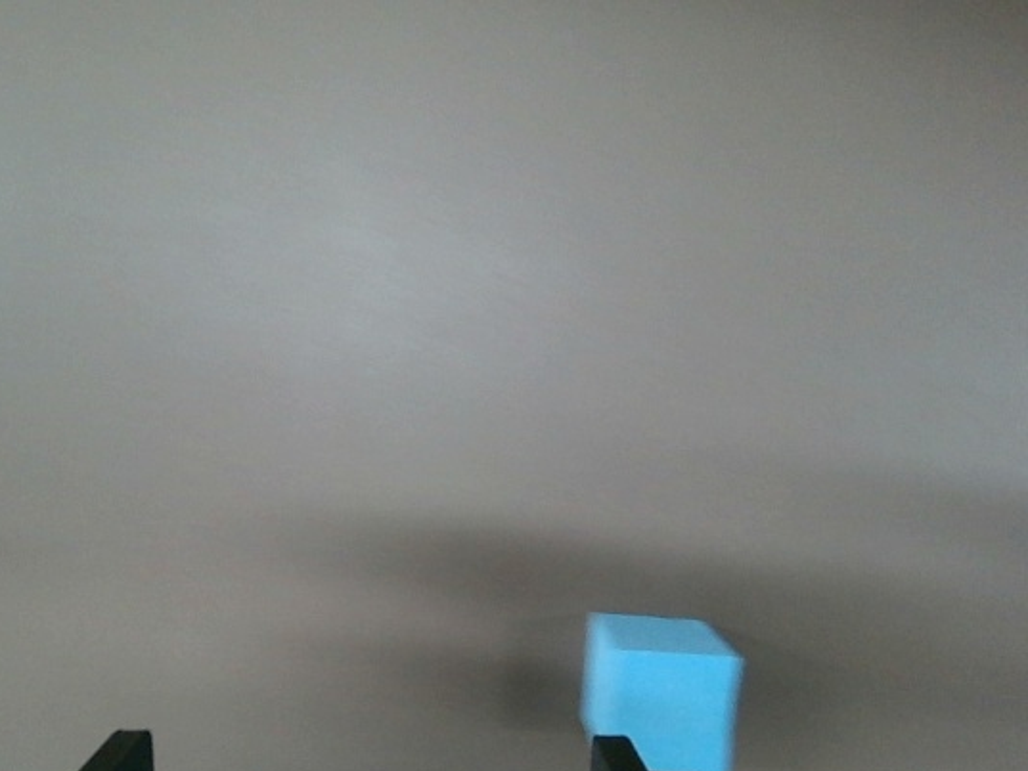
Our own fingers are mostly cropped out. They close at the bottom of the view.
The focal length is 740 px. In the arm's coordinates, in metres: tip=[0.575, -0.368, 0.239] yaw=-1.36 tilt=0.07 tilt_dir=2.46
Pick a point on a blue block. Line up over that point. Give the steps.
Blue block: at (659, 687)
Spot straight below the gripper: (427, 521)
Error right in the picture ~ 0.109 m
Error up in the picture ~ -0.065 m
Picture right, in the arm's axes = (cos(yaw), sin(yaw)) = (cos(-1.36), sin(-1.36)) = (0.209, -0.978)
Picture up, in the arm's axes = (-sin(yaw), cos(yaw)) = (0.978, 0.209)
Move = error right * picture right + error up * picture up = 0.109 * (0.209, -0.978) + (-0.065) * (0.978, 0.209) = (-0.041, -0.120) m
Target = tip + move = (0.575, -0.368) + (-0.041, -0.120) = (0.534, -0.488) m
Length of the move = sqrt((-0.041)**2 + (-0.120)**2) = 0.127 m
Already lined up (within 0.02 m)? 0.127 >= 0.02, so no
